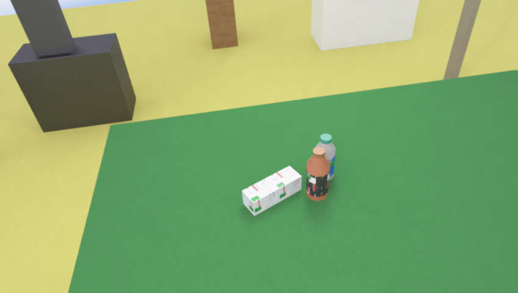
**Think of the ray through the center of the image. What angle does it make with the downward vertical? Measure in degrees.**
About 51°

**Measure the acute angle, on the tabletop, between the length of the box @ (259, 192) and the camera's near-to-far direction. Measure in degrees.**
About 59°

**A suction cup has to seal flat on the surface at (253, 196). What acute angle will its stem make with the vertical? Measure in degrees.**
About 1°

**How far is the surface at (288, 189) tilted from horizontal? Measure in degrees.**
About 90°

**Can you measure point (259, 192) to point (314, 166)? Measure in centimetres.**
About 16 centimeters

